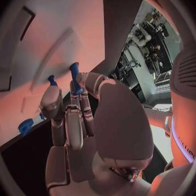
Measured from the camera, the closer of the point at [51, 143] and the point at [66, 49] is the point at [66, 49].
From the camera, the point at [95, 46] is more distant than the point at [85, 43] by 2.4 cm.
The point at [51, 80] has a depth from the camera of 8.7 cm.
